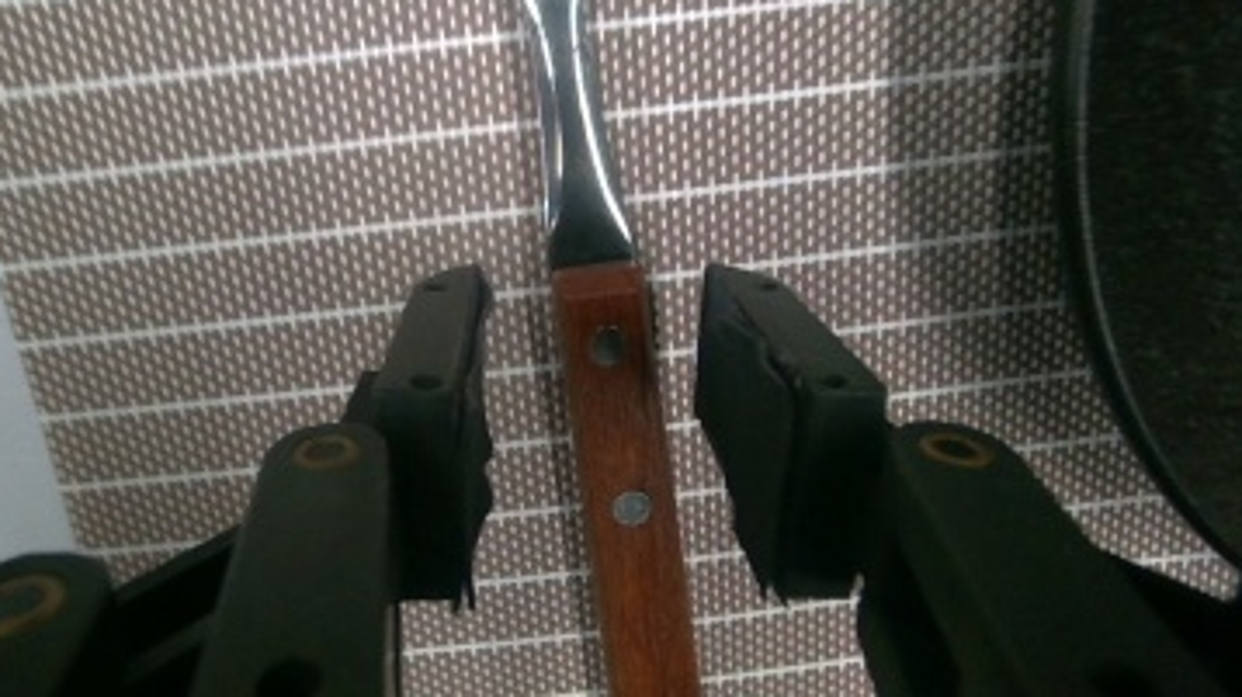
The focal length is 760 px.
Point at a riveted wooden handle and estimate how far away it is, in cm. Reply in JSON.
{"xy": [601, 293], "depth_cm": 10.6}
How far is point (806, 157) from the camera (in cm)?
11.5
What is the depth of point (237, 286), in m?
0.118
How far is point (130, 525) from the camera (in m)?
0.129
